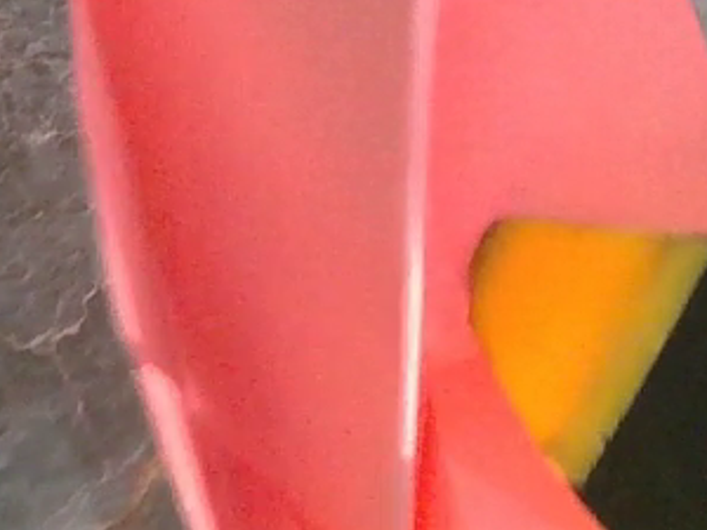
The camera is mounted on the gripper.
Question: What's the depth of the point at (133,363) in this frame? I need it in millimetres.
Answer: roughly 155 millimeters

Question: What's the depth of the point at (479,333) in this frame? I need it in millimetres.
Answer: roughly 136 millimeters

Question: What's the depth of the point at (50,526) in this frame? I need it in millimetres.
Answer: roughly 141 millimeters

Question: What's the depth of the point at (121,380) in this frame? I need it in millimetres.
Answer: roughly 153 millimeters

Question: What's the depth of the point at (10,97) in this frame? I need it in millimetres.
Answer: roughly 141 millimeters

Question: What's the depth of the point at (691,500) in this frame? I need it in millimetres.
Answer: roughly 111 millimeters

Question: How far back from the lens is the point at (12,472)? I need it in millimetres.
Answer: roughly 137 millimeters

